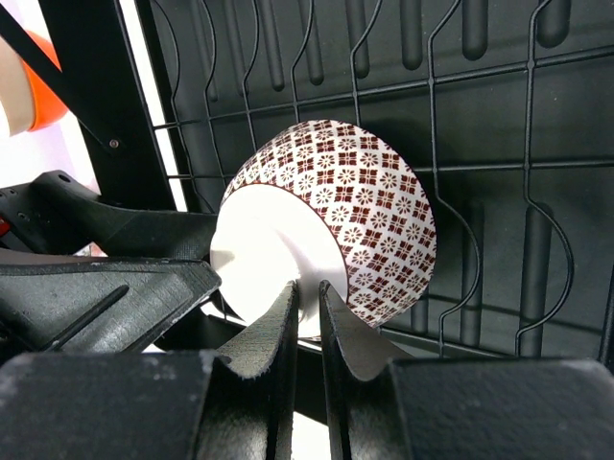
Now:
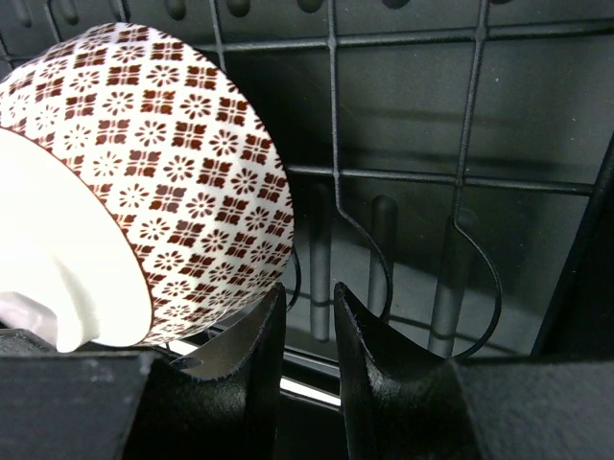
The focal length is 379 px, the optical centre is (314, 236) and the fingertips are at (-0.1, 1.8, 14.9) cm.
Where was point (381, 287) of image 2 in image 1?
[474, 278]
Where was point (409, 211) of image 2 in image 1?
[493, 205]
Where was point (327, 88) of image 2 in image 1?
[428, 114]
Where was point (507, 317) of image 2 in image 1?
[587, 297]
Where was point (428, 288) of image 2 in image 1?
[515, 276]
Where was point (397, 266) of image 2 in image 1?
[487, 255]
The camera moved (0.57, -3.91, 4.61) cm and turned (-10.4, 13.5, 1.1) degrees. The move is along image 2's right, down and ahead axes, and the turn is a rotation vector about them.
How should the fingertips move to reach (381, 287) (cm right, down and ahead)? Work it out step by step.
Match in image 1: (474, 278)
Lens distortion: small
Without the rotation = (474, 278) rotated by (10.4, -13.5, -1.1) degrees = (376, 206)
Shift in y = 206 - 287 = -81 px
Pixels from centre = 206 - 236 = -30 px
Depth = (focal length · move down - pixels from centre · move ahead) / shift = (379 · (-3.91) - (-30) · 4.61) / (-81) = (-1481.89 - (-138.3)) / (-81) = -1343.59 / (-81) = 16.6 cm
Right of the camera = (x - centre x) · depth / focal length = (381 - 314) · 16.6 / 379 = 2.9 cm
Down from the camera = (y - centre y) · depth / focal length = (287 - 236) · 16.6 / 379 = 2.2 cm
Offset = (right, down, depth) - fingertips = (2.9, 2.2, 16.6) - (-0.1, 1.8, 14.9) = (3.0, 0.4, 1.7) cm
Would the fingertips close on that exact spot? maybe
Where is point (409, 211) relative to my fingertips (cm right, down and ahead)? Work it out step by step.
Match in image 1: (493, 205)
Lens distortion: small
Without the rotation = (493, 205) rotated by (10.4, -13.5, -1.1) degrees = (395, 136)
Shift in y = 136 - 211 = -75 px
Pixels from centre = 136 - 236 = -100 px
Depth = (focal length · move down - pixels from centre · move ahead) / shift = (379 · (-3.91) - (-100) · 4.61) / (-75) = (-1481.89 - (-461)) / (-75) = -1020.89 / (-75) = 13.6 cm
Right of the camera = (x - centre x) · depth / focal length = (409 - 314) · 13.6 / 379 = 3.4 cm
Down from the camera = (y - centre y) · depth / focal length = (211 - 236) · 13.6 / 379 = -0.9 cm
Offset = (right, down, depth) - fingertips = (3.4, -0.9, 13.6) - (-0.1, 1.8, 14.9) = (3.5, -2.7, -1.3) cm
Would the fingertips close on that exact spot? no
